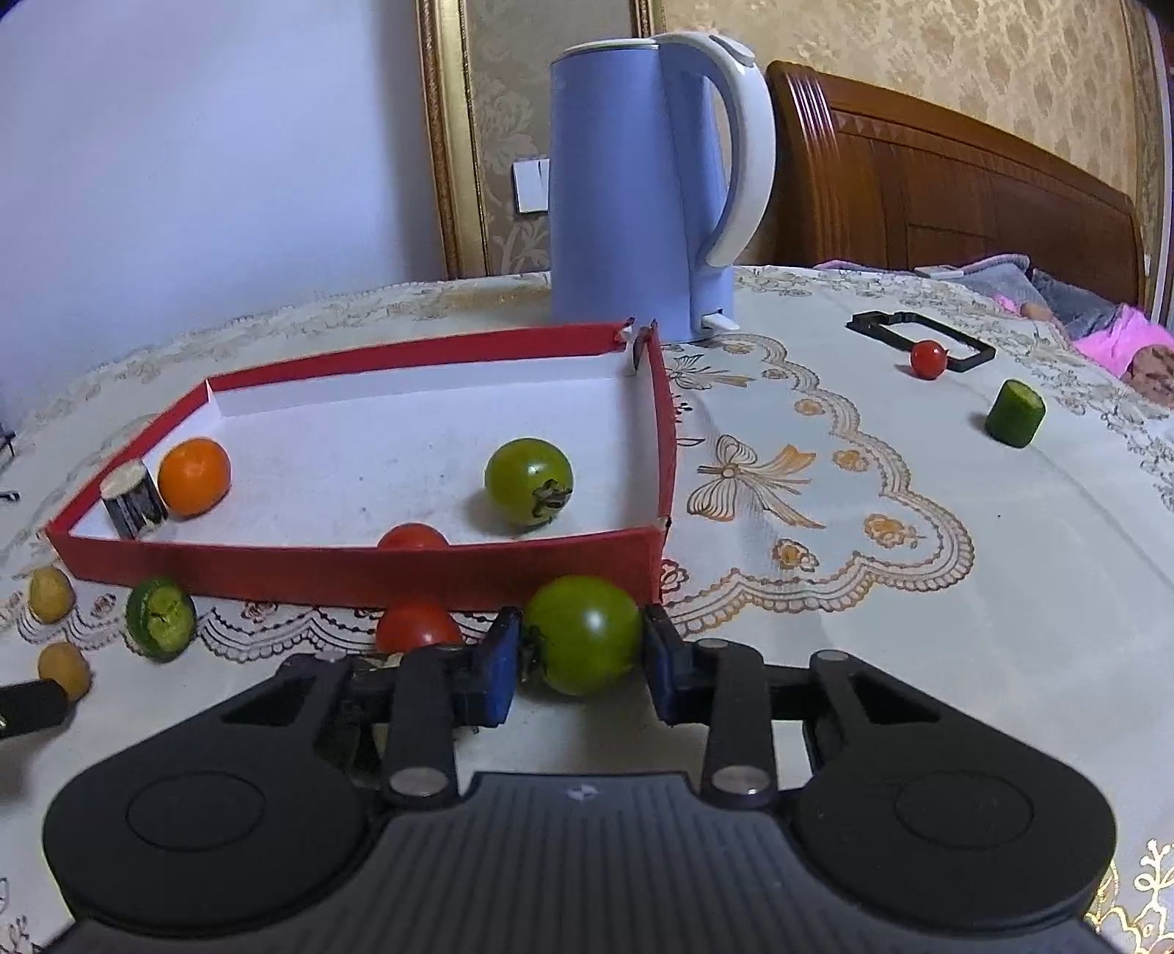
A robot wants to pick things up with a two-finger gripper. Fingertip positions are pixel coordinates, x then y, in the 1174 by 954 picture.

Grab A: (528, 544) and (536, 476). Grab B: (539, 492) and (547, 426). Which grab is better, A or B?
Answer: A

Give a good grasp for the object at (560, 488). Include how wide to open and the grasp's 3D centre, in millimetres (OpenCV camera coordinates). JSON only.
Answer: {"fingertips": [[485, 562], [580, 462]], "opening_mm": 71, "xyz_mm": [-17, 7, 217]}

